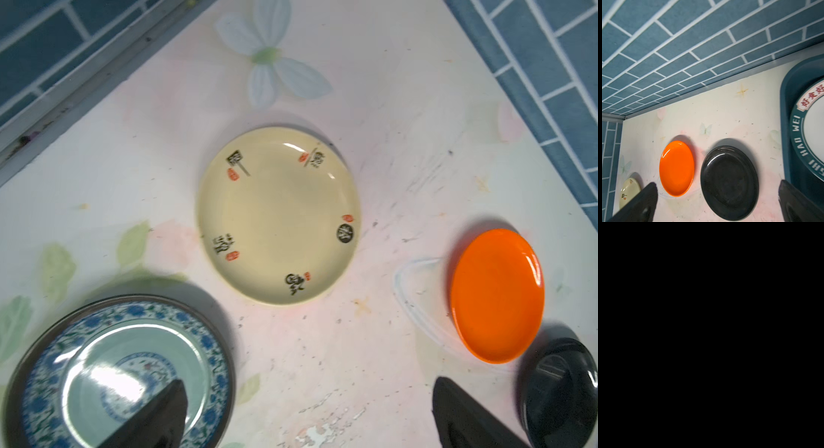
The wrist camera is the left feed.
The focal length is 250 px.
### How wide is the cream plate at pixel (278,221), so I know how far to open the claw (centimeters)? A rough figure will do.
15 cm

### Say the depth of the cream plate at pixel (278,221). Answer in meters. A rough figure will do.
0.25 m

